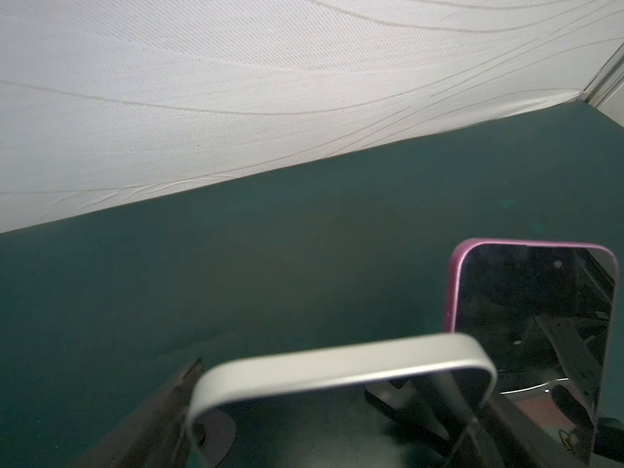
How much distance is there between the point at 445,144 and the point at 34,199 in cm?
49.4

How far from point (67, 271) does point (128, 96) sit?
166 millimetres

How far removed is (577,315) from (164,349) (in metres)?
0.27

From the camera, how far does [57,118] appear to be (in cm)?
22.8

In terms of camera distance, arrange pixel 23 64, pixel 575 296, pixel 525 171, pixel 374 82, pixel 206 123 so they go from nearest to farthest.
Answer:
pixel 575 296
pixel 23 64
pixel 206 123
pixel 374 82
pixel 525 171

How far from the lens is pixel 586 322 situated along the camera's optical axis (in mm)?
106

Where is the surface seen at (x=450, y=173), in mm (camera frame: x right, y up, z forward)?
(187, 77, 340)

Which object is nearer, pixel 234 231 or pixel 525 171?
pixel 234 231

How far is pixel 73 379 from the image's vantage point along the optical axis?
0.712 ft

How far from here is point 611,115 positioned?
1.462 feet

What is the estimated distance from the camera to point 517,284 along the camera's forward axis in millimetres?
104

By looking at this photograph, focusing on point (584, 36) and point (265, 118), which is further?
point (584, 36)

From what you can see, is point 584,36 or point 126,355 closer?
point 126,355

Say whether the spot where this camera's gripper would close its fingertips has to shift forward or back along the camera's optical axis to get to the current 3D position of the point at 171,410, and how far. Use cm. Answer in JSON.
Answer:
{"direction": "back", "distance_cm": 2.3}

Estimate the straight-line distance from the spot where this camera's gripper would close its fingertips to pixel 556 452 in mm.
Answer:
64

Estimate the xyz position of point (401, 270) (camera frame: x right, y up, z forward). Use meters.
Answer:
(0.093, -0.035, 0.267)

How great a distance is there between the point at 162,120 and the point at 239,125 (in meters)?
0.07

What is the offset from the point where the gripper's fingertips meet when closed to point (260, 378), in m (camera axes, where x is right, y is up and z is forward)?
(-0.014, 0.021, -0.042)

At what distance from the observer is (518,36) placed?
31.5 cm

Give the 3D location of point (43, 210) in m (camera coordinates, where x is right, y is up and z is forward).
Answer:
(-0.281, 0.023, 0.287)

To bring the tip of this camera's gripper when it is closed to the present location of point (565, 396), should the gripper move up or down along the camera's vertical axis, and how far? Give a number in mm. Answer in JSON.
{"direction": "down", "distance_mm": 18}

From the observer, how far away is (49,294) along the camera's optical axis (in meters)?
0.25

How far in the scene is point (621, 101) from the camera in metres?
0.43

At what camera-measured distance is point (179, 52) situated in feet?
0.71

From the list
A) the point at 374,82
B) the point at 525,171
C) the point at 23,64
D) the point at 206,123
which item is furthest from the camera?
the point at 525,171

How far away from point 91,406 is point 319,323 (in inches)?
7.08

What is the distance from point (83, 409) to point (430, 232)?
1.114 ft
